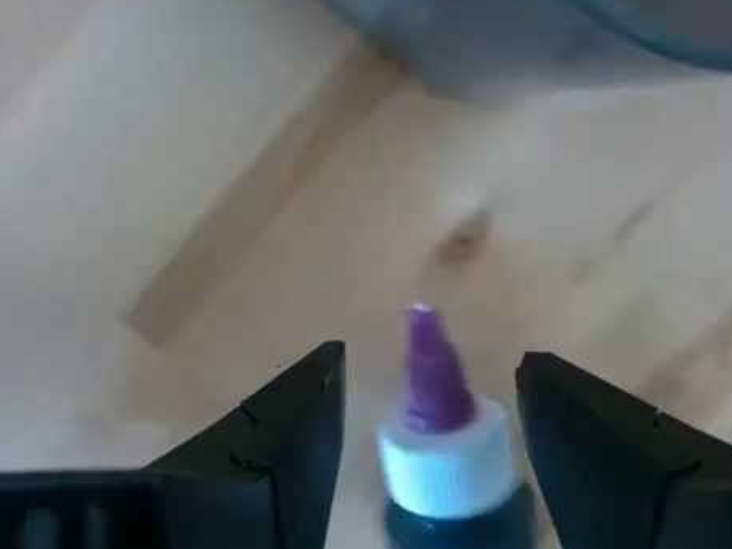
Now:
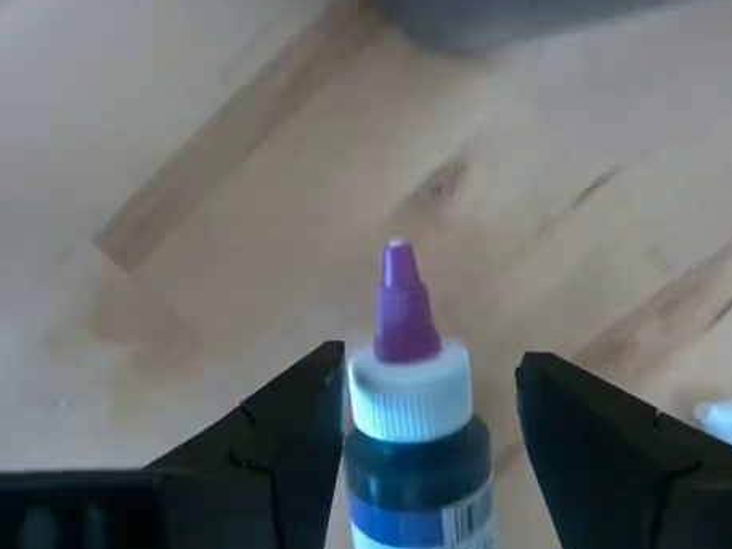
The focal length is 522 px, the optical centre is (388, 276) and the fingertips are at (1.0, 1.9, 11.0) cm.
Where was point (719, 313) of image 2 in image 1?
out of view
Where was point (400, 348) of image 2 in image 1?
[432, 418]
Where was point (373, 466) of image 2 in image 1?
[414, 541]
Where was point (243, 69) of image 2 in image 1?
[263, 130]
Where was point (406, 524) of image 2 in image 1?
out of view
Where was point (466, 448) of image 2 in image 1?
[507, 521]
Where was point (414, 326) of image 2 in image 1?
[446, 394]
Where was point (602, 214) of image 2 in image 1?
[641, 252]
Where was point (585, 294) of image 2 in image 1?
[632, 335]
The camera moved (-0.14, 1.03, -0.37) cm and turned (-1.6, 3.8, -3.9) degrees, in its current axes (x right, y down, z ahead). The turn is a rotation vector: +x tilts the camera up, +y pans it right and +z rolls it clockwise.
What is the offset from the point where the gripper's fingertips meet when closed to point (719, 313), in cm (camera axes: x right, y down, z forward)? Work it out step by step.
In image 1: out of view, so can't triangulate
Estimated depth ≈ 14.6 cm
Right of the camera = (x - centre x) × depth / focal length = (719 - 388) × 14.6 / 522 = 9.3 cm
Down from the camera = (y - centre y) × depth / focal length = (313 - 276) × 14.6 / 522 = 1.0 cm
Offset = (right, down, depth) - fingertips = (9.3, 1.0, 14.6) - (1.0, 1.9, 11.0) = (8.3, -0.9, 3.6) cm
Would closing now pinch that exact spot? no
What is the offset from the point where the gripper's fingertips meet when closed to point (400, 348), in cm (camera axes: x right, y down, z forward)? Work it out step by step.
In image 1: (432, 418)
Lens distortion: small
Without the rotation = (432, 418) rotated by (1.6, -3.8, 3.9) degrees = (388, 404)
Disparity in y = 404 - 348 = 56 px
Pixels from centre = 404 - 276 = 128 px
Depth = (focal length × move down - pixels from centre × move ahead) / disparity = (522 × 1.03 - 128 × (-0.37)) / 56 = (537.66 - (-47.36)) / 56 = 585.02 / 56 = 10.4 cm
Right of the camera = (x - centre x) × depth / focal length = (400 - 388) × 10.4 / 522 = 0.2 cm
Down from the camera = (y - centre y) × depth / focal length = (348 - 276) × 10.4 / 522 = 1.4 cm
Offset = (right, down, depth) - fingertips = (0.2, 1.4, 10.4) - (1.0, 1.9, 11.0) = (-0.8, -0.5, -0.6) cm
Would closing now pinch that exact spot? yes
